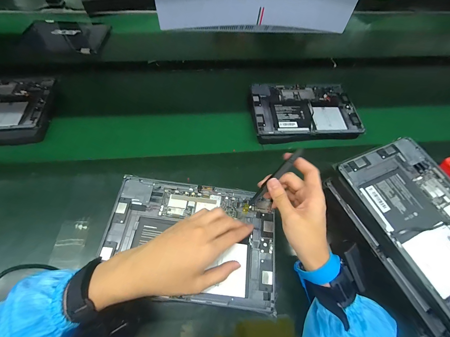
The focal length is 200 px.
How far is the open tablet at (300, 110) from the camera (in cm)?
50.3
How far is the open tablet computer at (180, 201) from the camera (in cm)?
31.1
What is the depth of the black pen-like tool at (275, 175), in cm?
29.8
